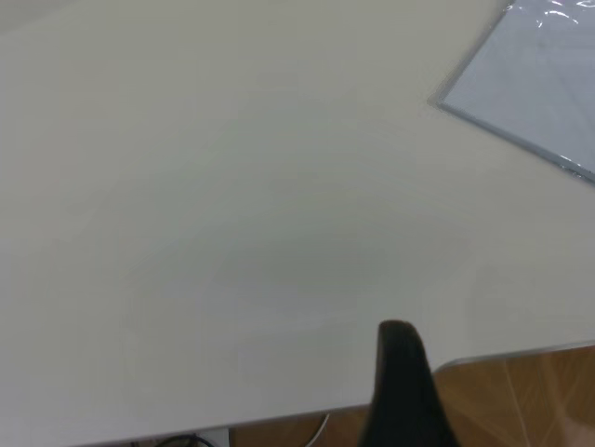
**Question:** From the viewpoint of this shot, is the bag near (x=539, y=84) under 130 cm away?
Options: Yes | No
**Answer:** Yes

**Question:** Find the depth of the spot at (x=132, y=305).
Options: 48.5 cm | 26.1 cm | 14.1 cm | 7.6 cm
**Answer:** 48.5 cm

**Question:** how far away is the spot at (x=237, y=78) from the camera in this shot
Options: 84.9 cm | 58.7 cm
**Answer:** 58.7 cm

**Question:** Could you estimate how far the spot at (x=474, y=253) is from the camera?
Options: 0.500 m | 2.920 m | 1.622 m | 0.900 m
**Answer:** 0.500 m

